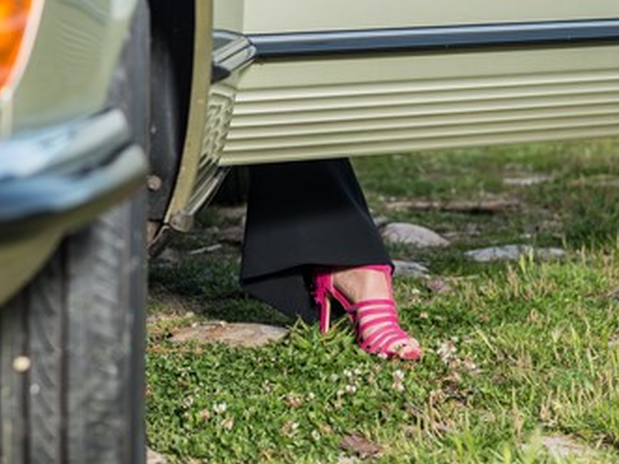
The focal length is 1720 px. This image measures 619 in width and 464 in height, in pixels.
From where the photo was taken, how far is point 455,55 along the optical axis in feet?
9.83

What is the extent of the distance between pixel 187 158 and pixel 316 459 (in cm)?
54

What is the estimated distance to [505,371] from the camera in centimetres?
318

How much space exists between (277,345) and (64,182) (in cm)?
172

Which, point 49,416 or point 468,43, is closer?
point 49,416

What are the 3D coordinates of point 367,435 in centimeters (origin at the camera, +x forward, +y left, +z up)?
(291, -10, -34)

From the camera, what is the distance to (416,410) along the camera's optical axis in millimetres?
2992

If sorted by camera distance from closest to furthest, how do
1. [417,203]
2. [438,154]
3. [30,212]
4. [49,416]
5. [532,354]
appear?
[30,212] < [49,416] < [532,354] < [417,203] < [438,154]

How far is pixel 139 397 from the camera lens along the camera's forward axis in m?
2.11

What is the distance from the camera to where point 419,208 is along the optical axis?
17.1ft

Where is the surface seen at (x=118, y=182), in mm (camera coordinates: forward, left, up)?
(1818, 202, 52)

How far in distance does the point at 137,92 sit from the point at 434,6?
100 centimetres

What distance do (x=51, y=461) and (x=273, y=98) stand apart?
101 cm

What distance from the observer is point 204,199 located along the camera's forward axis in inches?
115

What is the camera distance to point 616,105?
10.5 ft

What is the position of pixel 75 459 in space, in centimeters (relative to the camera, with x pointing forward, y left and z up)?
(202, 27, -27)

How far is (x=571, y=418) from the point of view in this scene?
9.49ft

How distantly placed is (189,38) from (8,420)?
2.52 feet

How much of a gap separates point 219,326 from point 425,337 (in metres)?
0.51

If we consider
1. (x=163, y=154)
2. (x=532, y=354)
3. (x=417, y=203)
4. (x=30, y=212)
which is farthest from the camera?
(x=417, y=203)

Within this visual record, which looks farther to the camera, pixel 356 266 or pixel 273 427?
pixel 356 266

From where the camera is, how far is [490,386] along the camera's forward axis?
10.1ft

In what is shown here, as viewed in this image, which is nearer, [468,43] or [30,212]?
[30,212]
